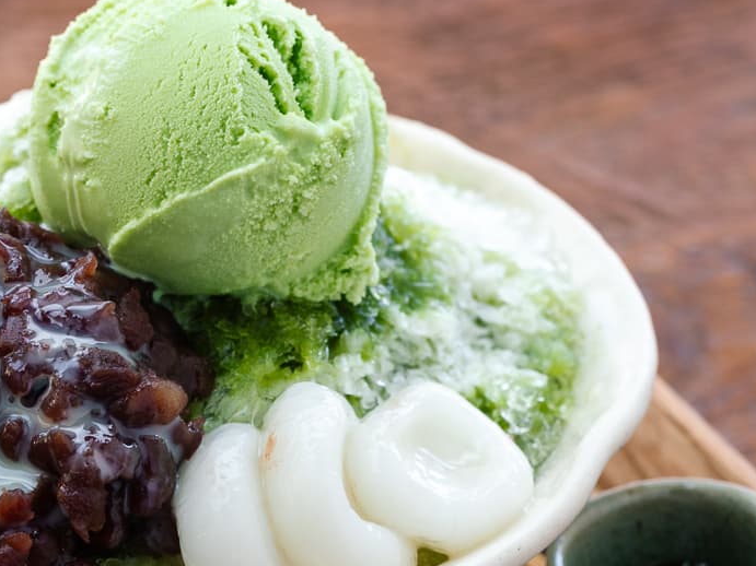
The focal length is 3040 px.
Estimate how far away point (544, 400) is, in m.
0.506
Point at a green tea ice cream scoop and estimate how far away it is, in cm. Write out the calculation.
Location: (212, 144)
Endpoints: (43, 61), (373, 219)
Apparent size = √((373 − 43)² + (219 − 61)²) = 366 px
Actual size ≈ 5.9 cm
Depth = focal length × actual size ÷ apparent size = 3040 × 5.9 ÷ 366 = 49.0 cm
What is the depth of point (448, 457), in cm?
48.1
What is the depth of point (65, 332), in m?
0.462
